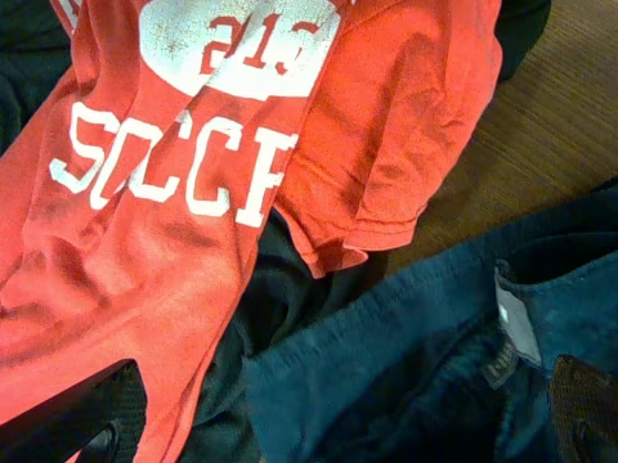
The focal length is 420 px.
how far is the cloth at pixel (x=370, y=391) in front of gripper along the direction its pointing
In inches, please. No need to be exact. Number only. 4
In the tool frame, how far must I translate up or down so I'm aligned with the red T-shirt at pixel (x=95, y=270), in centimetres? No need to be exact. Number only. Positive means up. -5
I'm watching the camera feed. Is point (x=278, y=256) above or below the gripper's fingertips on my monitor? above
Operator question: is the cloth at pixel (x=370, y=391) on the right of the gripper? yes
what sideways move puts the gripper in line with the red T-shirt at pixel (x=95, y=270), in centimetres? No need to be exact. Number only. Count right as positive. -14
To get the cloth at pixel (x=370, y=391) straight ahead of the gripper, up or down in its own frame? down
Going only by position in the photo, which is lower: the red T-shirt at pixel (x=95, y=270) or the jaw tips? the jaw tips
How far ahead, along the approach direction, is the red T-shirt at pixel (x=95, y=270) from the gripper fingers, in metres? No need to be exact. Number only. 0.12
